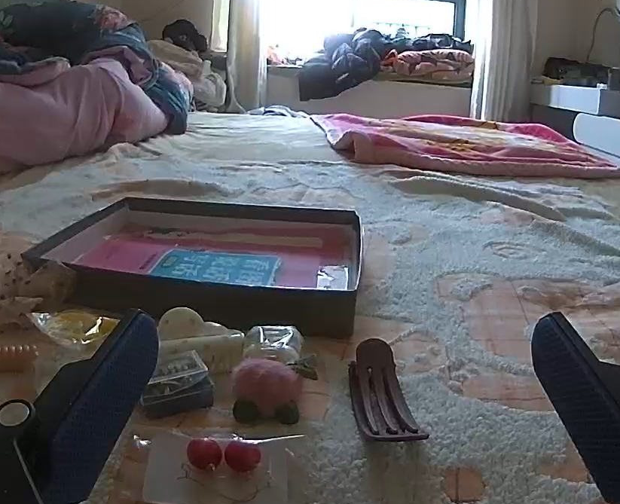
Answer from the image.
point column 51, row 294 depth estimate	32.9 cm
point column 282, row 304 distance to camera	34.6 cm
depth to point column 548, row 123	262.9 cm
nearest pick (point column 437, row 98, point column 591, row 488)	Point column 591, row 488
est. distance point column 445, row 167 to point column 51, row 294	78.9 cm
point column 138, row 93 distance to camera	110.3 cm
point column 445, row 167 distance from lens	91.4 cm
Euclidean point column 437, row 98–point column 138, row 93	229.4 cm
